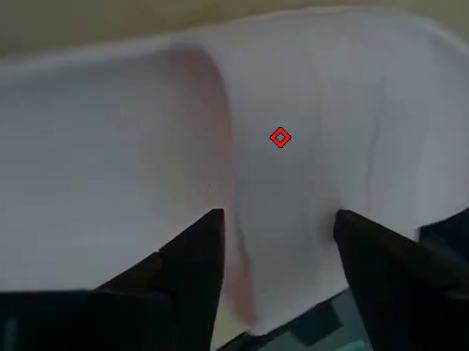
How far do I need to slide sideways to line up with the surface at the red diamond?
0.2 cm left.

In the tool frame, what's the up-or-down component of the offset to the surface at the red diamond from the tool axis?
3.1 cm up.

